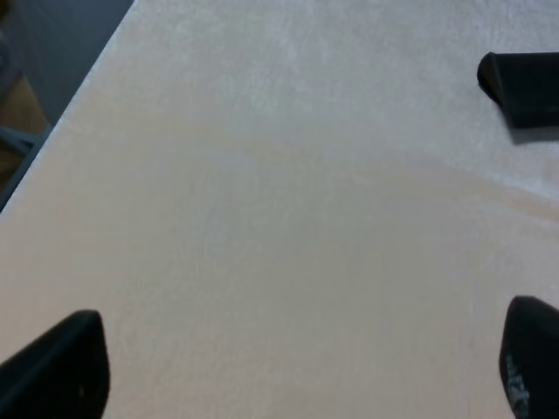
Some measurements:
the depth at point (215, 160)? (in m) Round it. 0.42
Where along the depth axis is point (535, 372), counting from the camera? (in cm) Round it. 11
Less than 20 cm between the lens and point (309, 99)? No
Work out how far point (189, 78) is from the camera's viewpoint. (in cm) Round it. 46
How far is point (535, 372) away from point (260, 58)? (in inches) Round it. 17
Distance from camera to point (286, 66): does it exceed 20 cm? Yes
